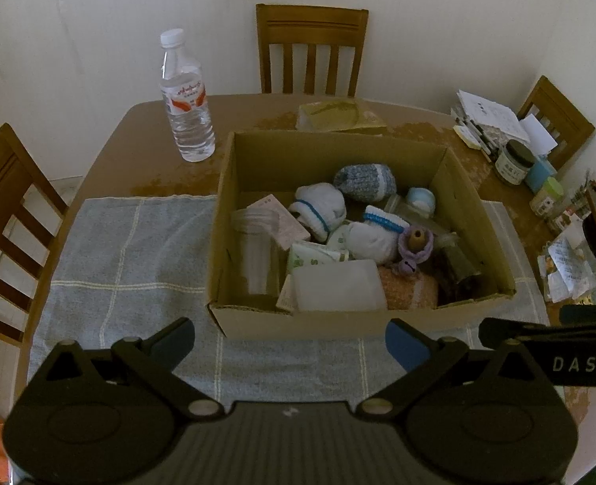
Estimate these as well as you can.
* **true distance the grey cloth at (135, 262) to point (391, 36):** 1078 mm
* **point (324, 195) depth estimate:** 339 mm
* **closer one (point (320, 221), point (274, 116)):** point (320, 221)
